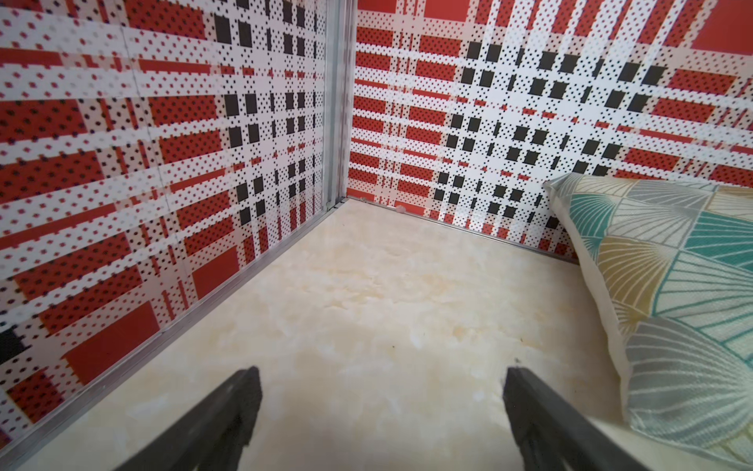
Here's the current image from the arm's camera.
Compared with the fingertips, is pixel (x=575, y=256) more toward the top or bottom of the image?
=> top
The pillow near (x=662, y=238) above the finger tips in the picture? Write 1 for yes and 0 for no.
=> 1
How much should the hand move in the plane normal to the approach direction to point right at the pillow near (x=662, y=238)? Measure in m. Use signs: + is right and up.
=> (0.269, -0.030)
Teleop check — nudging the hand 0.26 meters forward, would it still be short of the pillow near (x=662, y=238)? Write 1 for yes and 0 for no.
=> 0
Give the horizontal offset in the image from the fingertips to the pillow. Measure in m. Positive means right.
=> 0.269
